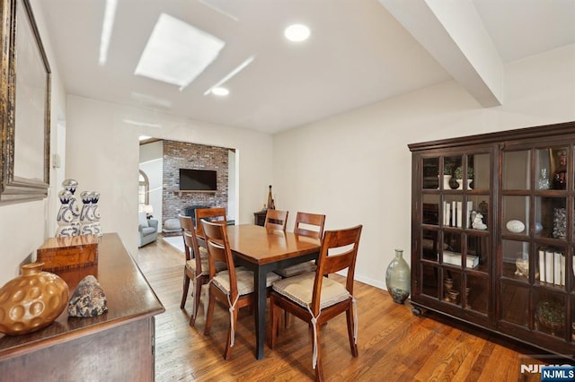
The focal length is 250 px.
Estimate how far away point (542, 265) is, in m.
1.821
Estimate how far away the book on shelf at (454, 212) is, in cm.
224.4
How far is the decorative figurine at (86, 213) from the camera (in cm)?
160.5
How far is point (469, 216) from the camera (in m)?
2.164
